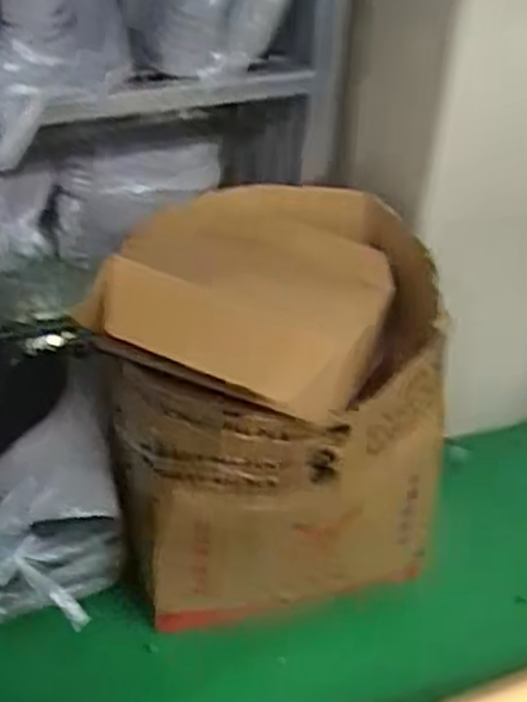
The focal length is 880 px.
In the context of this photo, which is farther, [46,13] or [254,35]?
[254,35]

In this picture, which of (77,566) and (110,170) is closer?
(77,566)

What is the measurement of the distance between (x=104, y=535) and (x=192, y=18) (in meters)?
0.620

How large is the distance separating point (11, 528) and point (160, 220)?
455mm

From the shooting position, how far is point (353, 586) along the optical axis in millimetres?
1192

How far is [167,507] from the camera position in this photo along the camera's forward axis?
1.035 metres

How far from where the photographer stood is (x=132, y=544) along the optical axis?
1.114 metres

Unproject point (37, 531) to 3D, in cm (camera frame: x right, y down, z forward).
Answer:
(-26.4, 21.1, 100.5)

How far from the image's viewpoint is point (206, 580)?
3.636 feet

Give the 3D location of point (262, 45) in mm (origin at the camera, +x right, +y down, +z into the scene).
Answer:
(0, -360, 1147)

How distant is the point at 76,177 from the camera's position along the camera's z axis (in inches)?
54.28

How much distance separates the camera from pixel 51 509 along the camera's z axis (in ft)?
3.325

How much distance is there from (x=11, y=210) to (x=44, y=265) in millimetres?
98

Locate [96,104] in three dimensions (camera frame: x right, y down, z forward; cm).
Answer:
(-18.0, -25.9, 101.3)

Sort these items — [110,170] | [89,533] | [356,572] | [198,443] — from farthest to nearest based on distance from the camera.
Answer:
[110,170]
[356,572]
[89,533]
[198,443]

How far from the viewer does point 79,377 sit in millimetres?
1162

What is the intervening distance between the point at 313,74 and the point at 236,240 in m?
0.219

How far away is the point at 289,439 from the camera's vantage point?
0.929 meters

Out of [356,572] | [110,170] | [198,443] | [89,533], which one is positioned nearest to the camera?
[198,443]

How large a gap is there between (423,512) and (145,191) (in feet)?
2.081

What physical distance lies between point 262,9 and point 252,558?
0.654m

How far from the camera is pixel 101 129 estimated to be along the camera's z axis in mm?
1319

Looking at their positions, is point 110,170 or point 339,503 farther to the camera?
point 110,170
